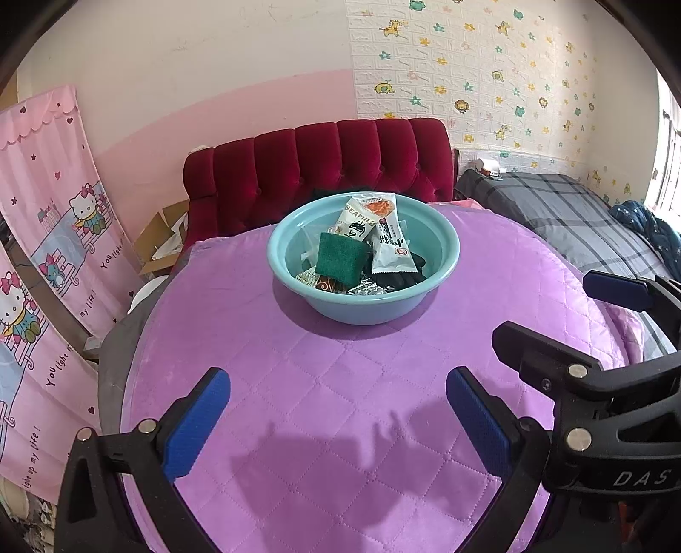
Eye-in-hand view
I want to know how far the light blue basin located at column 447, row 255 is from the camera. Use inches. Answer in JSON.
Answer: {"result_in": 12.5}
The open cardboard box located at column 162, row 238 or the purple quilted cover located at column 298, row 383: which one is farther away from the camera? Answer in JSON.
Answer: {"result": "open cardboard box"}
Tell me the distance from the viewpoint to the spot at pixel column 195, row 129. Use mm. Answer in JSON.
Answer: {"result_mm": 903}
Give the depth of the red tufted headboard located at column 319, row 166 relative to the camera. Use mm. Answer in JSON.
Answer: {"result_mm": 997}
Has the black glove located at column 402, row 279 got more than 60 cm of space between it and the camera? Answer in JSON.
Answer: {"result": false}
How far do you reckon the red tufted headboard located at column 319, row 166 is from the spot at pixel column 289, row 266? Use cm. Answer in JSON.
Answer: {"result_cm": 79.7}
